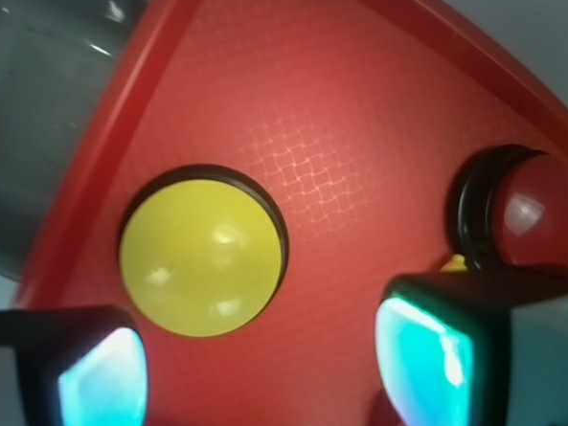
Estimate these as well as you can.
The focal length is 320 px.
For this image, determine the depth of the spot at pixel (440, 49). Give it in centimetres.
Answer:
Estimated at 17.9 centimetres.
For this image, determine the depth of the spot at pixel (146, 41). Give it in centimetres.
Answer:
Estimated at 13.4 centimetres.
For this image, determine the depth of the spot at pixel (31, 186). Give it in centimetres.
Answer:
Estimated at 14.9 centimetres.
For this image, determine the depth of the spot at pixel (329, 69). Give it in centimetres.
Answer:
Estimated at 16.9 centimetres.
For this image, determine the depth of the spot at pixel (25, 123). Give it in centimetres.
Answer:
Estimated at 14.6 centimetres.
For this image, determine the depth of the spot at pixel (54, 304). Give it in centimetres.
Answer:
Estimated at 14.4 centimetres.
